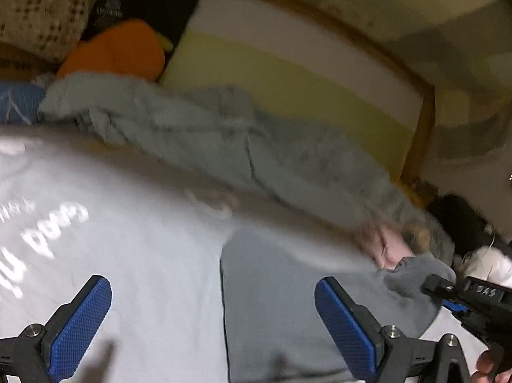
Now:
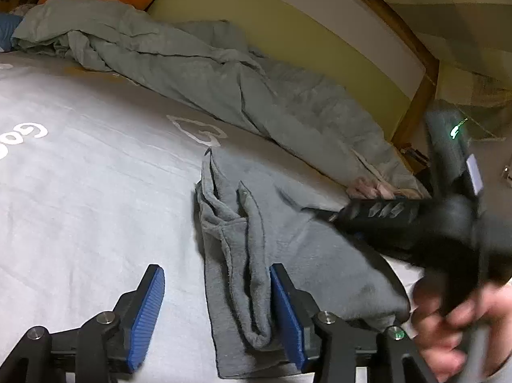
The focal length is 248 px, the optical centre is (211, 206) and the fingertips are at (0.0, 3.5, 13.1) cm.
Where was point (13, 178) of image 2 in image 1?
[69, 251]
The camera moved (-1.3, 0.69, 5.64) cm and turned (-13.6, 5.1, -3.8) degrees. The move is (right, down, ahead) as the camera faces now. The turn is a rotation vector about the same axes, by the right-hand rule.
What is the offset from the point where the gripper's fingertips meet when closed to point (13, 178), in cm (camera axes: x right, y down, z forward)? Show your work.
Match in image 1: (69, 251)
Lens distortion: too large to triangulate
Estimated depth ≈ 12.2 cm
Right of the camera ≈ -12.8 cm
Down from the camera ≈ -1.8 cm
From the fingertips = (right, down, depth) - fingertips = (-12.8, -1.8, 12.2) - (0.0, 3.5, 13.1) = (-12.8, -5.3, -0.9) cm
Between the fingers? no
